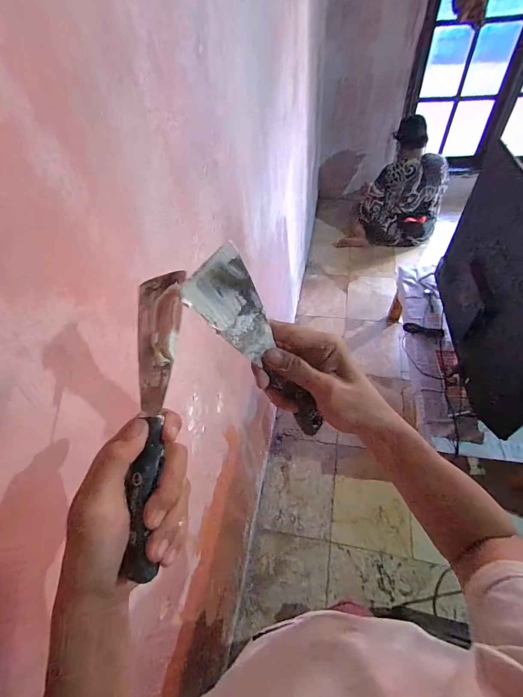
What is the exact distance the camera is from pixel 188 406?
22.96 inches

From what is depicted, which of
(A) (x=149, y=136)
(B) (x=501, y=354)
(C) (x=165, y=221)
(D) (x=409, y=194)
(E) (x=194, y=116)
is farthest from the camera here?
(D) (x=409, y=194)

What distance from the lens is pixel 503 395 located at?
118.8 centimetres

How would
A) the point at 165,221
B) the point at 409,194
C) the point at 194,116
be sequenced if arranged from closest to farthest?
the point at 165,221, the point at 194,116, the point at 409,194

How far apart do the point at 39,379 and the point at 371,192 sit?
255.3cm

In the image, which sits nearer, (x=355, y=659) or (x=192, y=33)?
(x=355, y=659)

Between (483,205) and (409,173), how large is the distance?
1054mm

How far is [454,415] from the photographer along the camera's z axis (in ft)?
4.01

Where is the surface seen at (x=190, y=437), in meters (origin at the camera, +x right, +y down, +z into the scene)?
(-0.127, 0.160, 0.604)

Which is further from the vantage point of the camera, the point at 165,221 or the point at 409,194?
the point at 409,194

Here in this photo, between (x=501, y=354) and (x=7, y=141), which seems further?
(x=501, y=354)

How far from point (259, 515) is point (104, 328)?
127.8cm

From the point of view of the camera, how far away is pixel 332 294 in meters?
2.25

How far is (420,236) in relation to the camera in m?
2.30

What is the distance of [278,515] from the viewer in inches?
55.03

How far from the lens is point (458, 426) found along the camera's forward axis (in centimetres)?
120.9

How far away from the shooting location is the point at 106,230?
327 mm

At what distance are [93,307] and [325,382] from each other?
226 millimetres

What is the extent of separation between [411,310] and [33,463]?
165.1cm

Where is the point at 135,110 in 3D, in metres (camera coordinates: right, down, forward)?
(-0.133, -0.250, 0.355)

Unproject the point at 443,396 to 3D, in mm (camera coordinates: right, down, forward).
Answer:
(679, 180, 1261)

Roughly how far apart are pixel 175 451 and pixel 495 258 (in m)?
1.30

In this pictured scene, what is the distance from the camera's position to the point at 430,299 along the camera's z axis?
152.7 cm
